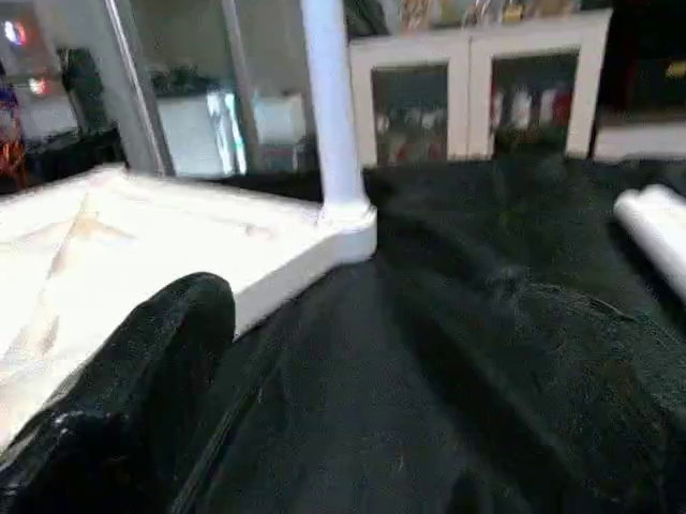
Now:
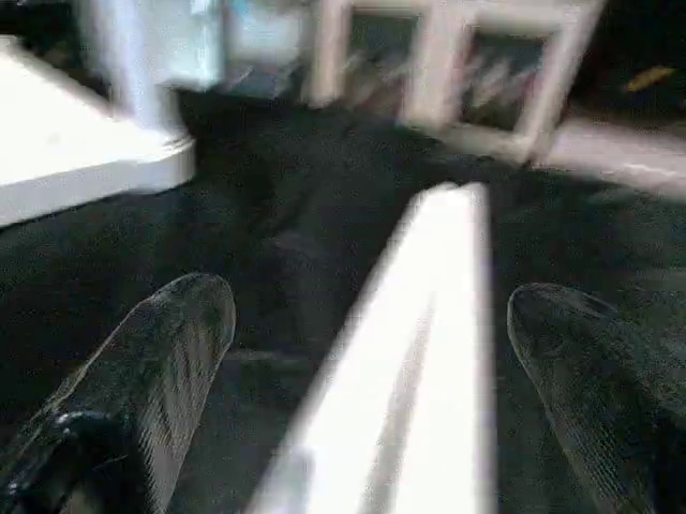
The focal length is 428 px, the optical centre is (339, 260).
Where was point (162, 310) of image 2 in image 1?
on the gripper
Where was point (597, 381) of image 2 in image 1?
on the gripper
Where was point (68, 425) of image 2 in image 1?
on the gripper
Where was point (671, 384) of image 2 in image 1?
on the gripper
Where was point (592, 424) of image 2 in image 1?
on the gripper
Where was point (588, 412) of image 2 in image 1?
on the gripper
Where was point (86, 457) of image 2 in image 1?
on the gripper
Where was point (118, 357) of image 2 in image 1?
on the gripper
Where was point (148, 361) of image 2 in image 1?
on the gripper
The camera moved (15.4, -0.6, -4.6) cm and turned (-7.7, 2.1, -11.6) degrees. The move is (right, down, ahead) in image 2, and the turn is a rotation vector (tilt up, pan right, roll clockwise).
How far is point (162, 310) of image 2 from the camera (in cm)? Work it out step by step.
Match in image 1: it moves with the camera, so can't triangulate
Depth: about 8.0 cm
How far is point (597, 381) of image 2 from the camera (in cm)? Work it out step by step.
Match in image 1: it moves with the camera, so can't triangulate
Depth: about 6.9 cm
